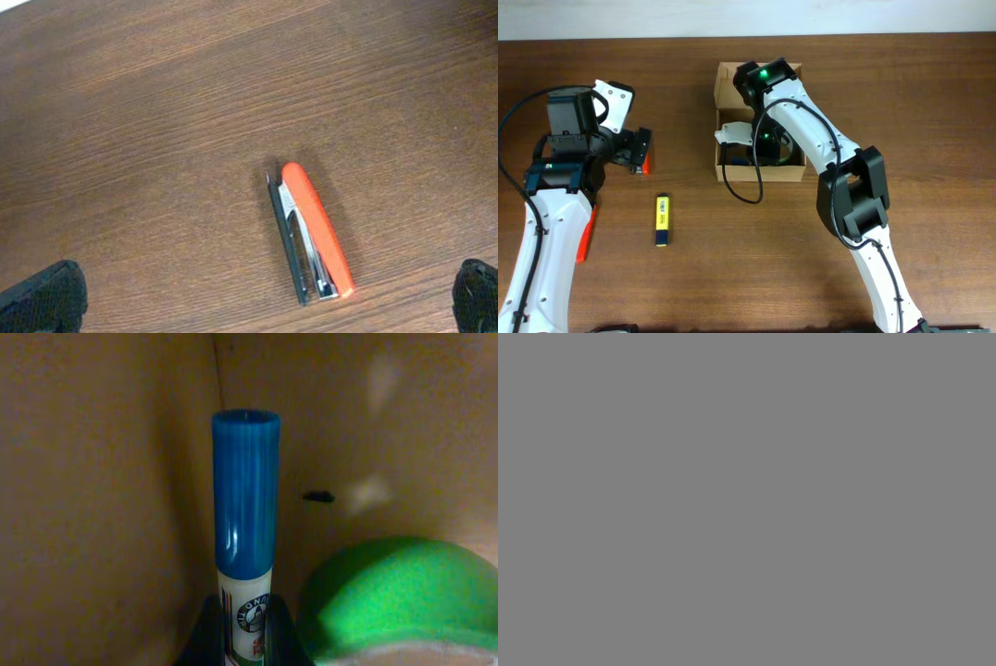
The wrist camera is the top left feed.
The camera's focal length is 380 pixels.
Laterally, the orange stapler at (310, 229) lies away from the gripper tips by 2.7 cm to the right.
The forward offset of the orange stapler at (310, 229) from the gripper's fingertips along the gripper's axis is 14.7 cm.
